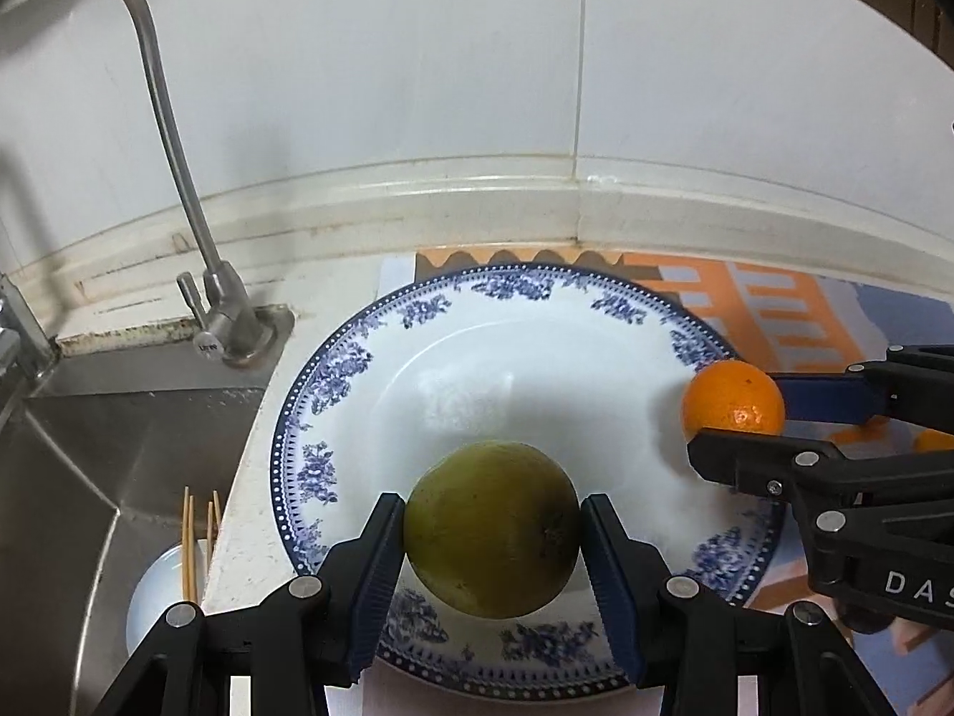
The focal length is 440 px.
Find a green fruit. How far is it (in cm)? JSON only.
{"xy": [491, 527], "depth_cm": 9.3}
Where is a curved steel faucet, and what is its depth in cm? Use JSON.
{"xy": [233, 333], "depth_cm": 22.5}
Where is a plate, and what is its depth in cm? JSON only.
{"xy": [571, 362], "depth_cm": 21.0}
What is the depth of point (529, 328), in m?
0.225
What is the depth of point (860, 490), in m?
0.072
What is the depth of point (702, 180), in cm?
26.8
